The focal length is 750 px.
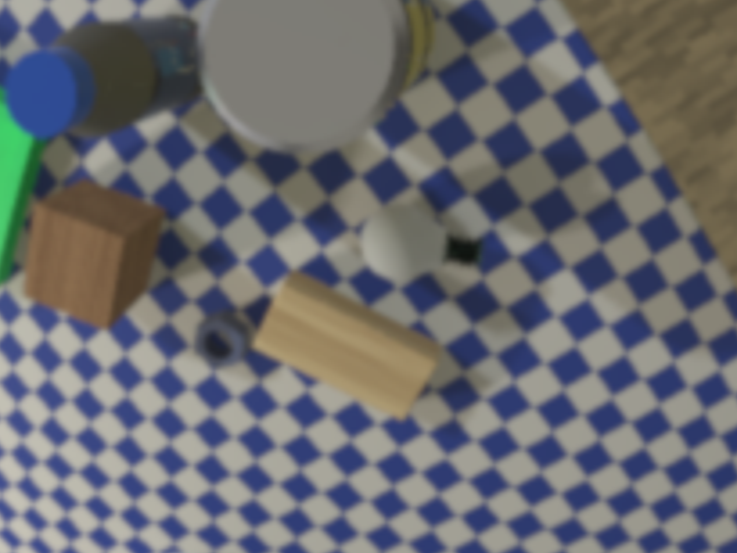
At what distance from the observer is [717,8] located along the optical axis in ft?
3.333

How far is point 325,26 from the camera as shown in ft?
0.697

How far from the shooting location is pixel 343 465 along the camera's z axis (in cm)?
41.1

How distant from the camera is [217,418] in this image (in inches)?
16.25
